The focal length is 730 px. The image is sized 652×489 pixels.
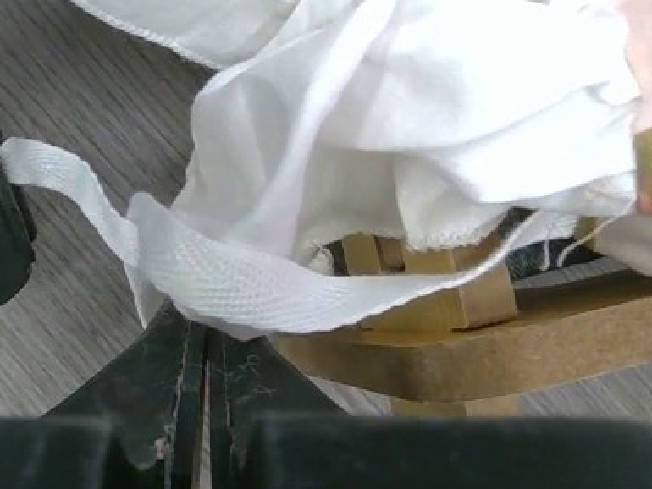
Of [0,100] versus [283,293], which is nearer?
[283,293]

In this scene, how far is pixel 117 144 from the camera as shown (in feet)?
0.680

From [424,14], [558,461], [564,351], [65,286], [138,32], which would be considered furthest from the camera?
[65,286]

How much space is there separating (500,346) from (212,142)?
5.2 centimetres

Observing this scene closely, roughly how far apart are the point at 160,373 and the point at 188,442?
1.5cm

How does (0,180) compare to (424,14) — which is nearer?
(424,14)

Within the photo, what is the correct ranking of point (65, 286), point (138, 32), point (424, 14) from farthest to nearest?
1. point (65, 286)
2. point (138, 32)
3. point (424, 14)

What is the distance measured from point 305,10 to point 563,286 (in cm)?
6.4

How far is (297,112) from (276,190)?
0.035ft

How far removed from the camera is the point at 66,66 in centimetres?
20.6

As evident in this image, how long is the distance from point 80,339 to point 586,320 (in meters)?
0.137

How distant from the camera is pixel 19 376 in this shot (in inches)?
7.62

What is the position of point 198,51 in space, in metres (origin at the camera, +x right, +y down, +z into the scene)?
(-0.026, -0.039, 0.144)

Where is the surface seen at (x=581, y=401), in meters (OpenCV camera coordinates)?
(0.077, 0.048, 0.241)

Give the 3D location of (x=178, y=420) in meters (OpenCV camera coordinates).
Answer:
(-0.016, 0.019, 0.079)

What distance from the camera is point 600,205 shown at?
0.327 ft

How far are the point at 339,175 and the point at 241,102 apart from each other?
0.018 metres

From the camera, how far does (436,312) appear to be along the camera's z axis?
0.402ft

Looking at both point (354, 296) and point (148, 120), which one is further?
point (148, 120)

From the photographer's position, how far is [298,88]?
9.6 cm

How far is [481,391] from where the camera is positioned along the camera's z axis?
0.113 metres

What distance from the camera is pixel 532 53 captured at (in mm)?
92

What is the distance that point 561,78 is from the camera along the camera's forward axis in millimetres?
92
